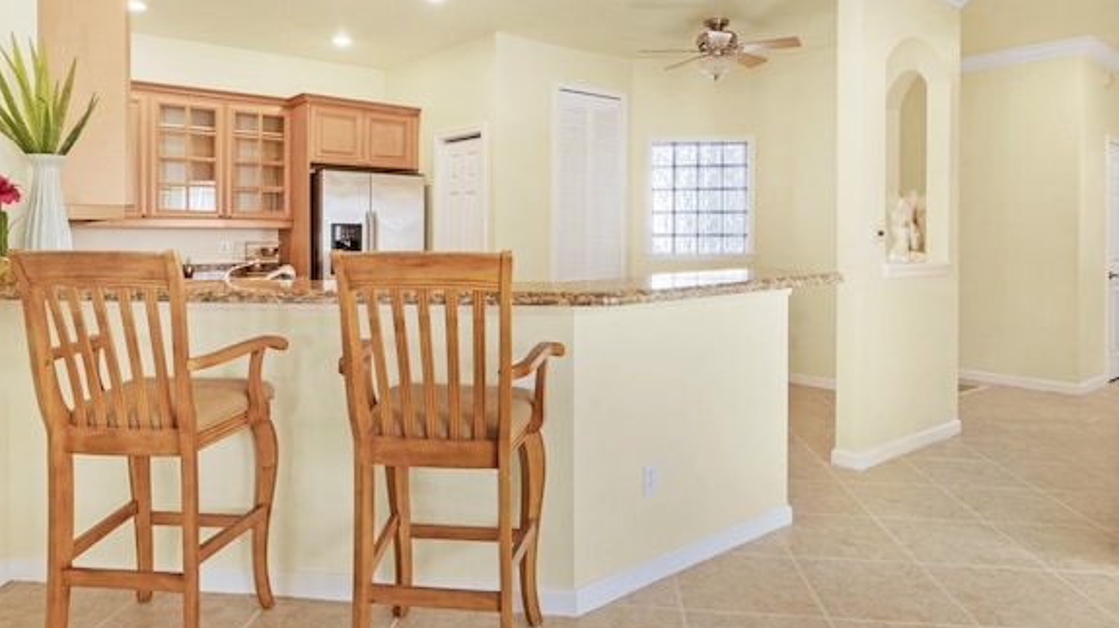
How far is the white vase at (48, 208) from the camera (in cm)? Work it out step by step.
Edges: (48, 153), (48, 250)
Real size ≈ 33.0 cm
Size in pixels = 250 - 153 = 97 px
Focal length ≈ 720 px
Distance = focal length * real size / size in pixels = 720 * 33.0 / 97 = 244.9 cm
